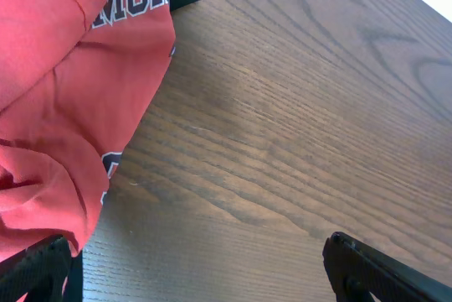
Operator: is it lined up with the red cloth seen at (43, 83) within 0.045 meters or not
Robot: No
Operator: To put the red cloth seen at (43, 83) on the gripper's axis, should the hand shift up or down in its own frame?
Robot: Up.
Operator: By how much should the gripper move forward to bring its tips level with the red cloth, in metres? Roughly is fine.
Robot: 0.09 meters.
